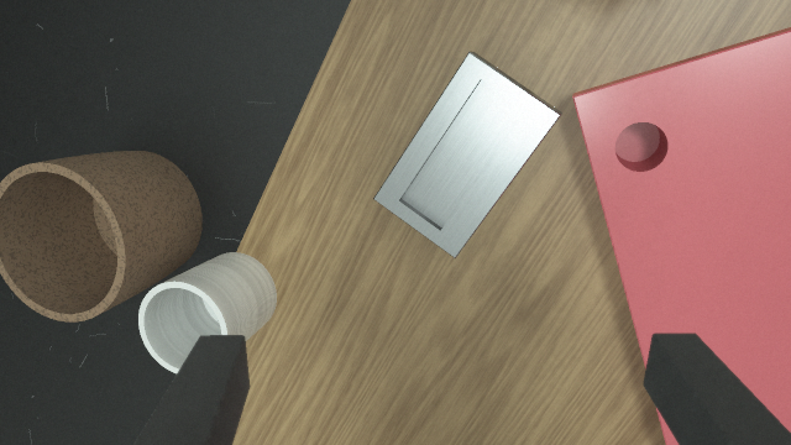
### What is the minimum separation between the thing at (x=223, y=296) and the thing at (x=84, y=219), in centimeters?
0.6

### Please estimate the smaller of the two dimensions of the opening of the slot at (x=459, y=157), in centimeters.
2.0

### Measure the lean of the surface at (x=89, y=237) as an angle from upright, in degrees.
5

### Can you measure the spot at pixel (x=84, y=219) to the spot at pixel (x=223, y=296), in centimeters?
9.5

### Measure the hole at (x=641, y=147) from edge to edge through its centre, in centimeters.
1.7

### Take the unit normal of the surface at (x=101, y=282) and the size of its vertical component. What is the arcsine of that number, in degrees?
3

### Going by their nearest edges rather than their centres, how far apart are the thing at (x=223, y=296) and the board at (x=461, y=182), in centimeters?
6.6

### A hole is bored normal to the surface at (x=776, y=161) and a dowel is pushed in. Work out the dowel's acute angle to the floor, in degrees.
90

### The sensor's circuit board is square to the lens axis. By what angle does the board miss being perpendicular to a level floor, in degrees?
69

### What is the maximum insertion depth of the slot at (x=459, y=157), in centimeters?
0.4

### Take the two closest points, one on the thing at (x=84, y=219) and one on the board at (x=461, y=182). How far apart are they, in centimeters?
8.6

